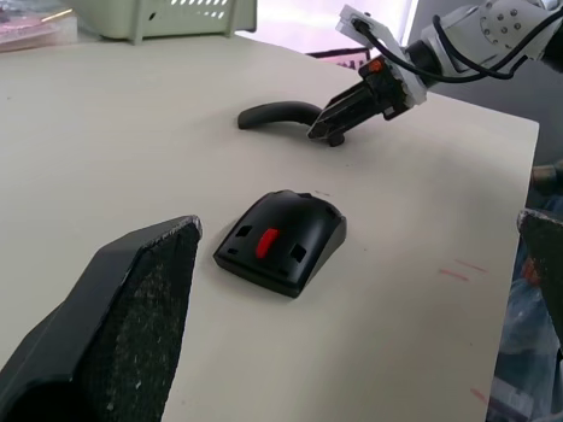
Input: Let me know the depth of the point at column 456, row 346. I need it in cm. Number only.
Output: 24.8
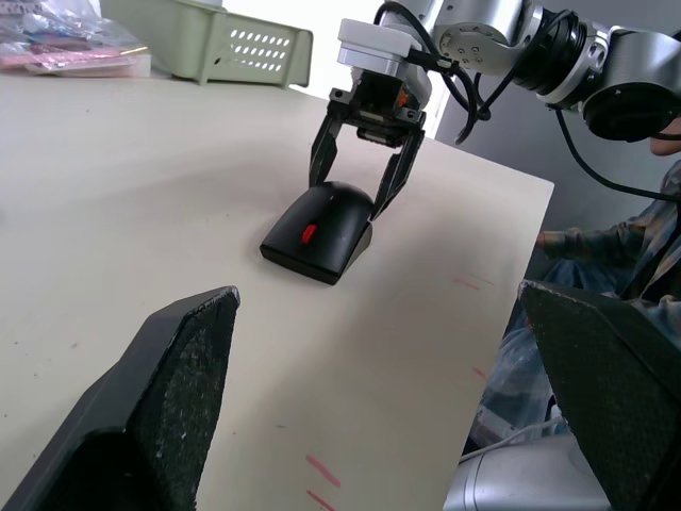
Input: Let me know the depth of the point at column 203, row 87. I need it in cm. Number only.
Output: 65.6
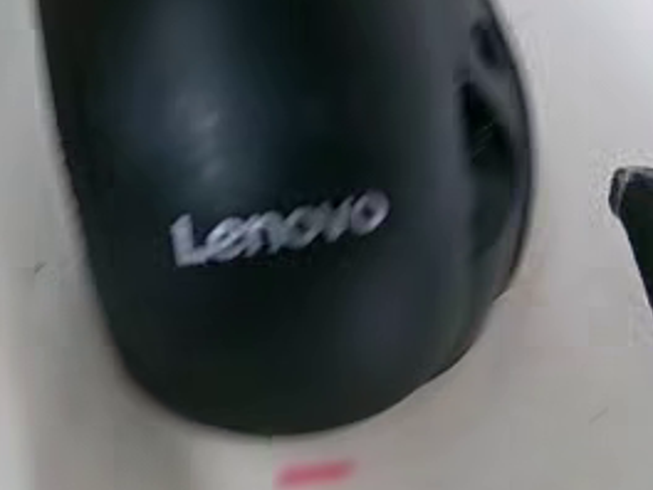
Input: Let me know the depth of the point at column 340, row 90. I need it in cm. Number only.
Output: 11.4
